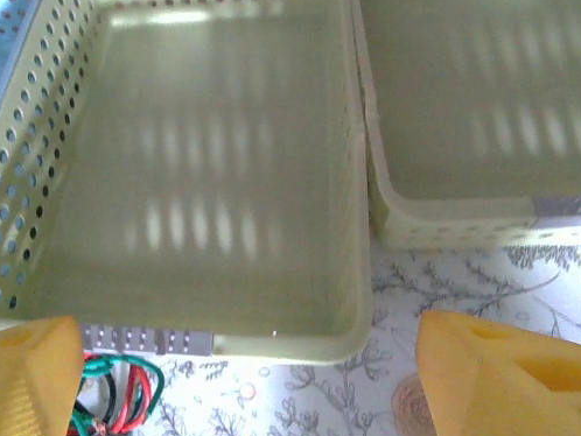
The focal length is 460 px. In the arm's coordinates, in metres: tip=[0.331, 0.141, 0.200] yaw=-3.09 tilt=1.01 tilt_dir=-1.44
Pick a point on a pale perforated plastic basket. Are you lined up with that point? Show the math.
Pale perforated plastic basket: pixel (166, 195)
Spot straight below the gripper: (291, 407)
Error right in the picture ≈ -0.076 m
Error up in the picture ≈ 0.131 m
Picture right, in the arm's axes = (cos(yaw), sin(yaw)) = (cos(-3.09), sin(-3.09)) = (-0.999, -0.052)
Picture up, in the arm's axes = (-sin(yaw), cos(yaw)) = (0.052, -0.999)
Move = error right × picture right + error up × picture up = -0.076 × (-0.999, -0.052) + 0.131 × (0.052, -0.999) = (0.083, -0.127) m
Target = tip + move = (0.331, 0.141) + (0.083, -0.127) = (0.414, 0.014) m
Distance to move = √(0.083² + (-0.127)²) = 0.152 m
Lined up (within 0.02 m)? 0.152 ≥ 0.02, so no
